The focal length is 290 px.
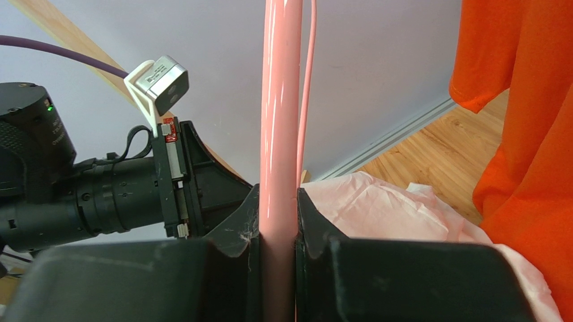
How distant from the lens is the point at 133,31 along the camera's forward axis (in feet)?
1.385

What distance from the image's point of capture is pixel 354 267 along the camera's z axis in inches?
1.32

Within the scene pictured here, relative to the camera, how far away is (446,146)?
0.546 meters

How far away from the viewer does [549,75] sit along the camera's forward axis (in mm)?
254

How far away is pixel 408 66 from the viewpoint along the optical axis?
1.912ft

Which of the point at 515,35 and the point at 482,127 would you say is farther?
the point at 482,127

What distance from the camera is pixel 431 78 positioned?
0.613m

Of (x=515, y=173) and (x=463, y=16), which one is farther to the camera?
(x=515, y=173)

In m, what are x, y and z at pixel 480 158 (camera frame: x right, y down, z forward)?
(0.345, -0.002, 0.500)

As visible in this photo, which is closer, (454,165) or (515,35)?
(515,35)

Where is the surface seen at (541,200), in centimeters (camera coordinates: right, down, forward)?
(31.7, 5.0, 35.0)

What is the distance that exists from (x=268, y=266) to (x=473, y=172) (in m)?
0.525

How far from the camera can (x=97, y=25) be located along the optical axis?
1.324ft

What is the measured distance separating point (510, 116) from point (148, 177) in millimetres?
394

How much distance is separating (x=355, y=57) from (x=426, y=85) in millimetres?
194

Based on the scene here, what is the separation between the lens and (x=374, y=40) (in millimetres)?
531

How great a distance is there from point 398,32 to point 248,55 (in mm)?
283

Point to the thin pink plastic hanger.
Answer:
(280, 101)
